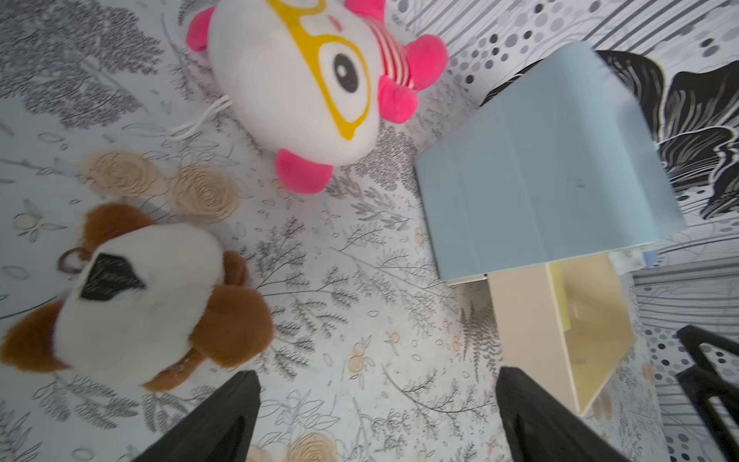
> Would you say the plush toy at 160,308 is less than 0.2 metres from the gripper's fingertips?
yes
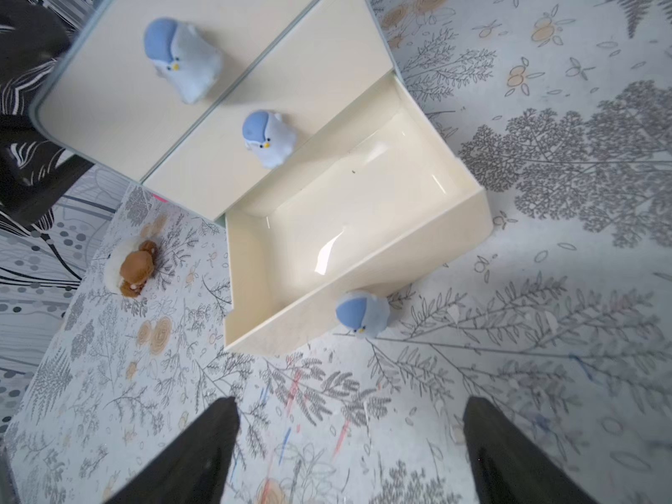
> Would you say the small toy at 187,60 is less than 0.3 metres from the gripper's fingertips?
yes
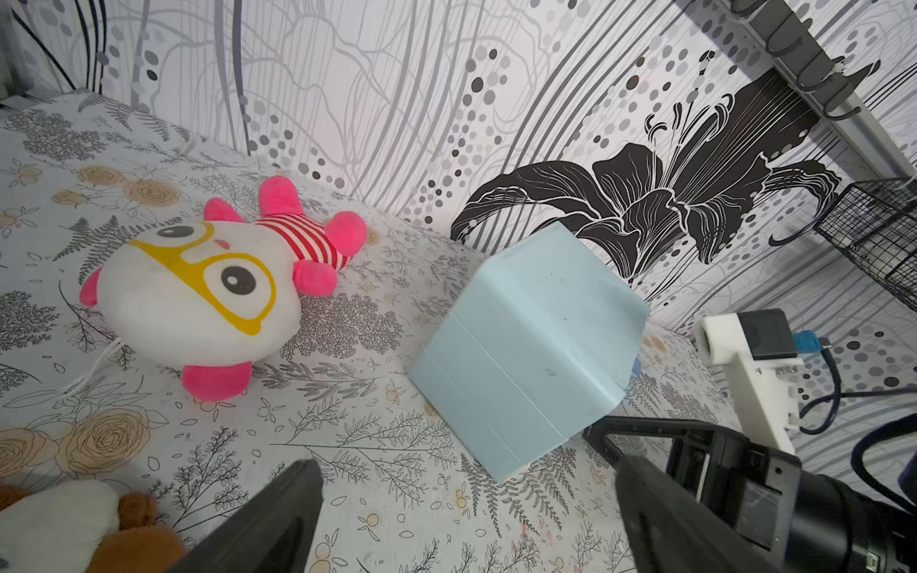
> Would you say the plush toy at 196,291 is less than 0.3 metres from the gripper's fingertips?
yes
